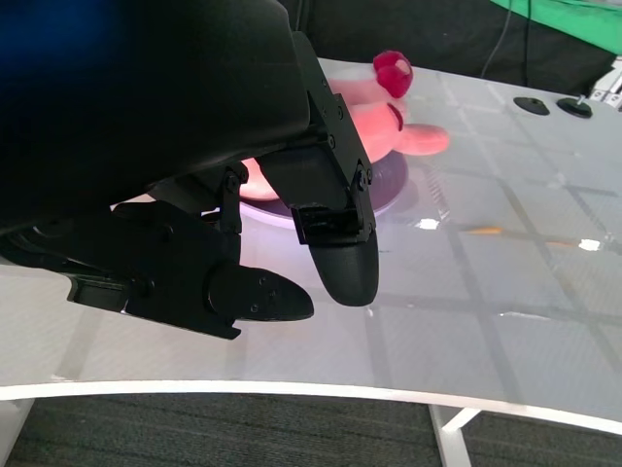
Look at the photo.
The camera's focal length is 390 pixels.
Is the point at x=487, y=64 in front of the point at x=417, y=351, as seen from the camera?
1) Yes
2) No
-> 2
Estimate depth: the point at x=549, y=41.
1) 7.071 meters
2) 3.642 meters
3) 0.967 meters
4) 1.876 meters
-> 3
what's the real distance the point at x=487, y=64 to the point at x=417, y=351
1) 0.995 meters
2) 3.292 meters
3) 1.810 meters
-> 1
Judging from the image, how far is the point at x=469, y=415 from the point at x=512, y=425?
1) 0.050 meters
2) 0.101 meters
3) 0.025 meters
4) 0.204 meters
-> 4
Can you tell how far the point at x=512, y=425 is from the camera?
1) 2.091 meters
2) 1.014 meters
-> 2
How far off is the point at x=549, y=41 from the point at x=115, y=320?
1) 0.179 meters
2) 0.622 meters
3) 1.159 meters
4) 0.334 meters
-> 3
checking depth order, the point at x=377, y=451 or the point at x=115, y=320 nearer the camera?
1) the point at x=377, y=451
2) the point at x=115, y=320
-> 2
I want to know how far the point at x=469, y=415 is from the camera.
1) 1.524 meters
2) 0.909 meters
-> 2
